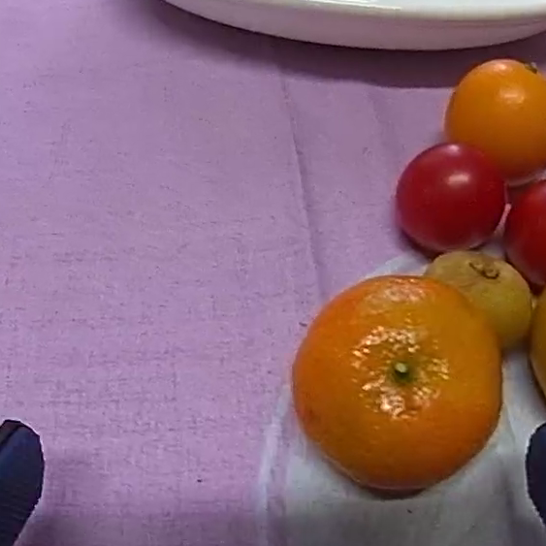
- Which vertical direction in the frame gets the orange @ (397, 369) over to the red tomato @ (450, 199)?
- Up
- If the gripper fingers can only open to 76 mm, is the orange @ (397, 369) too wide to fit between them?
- No
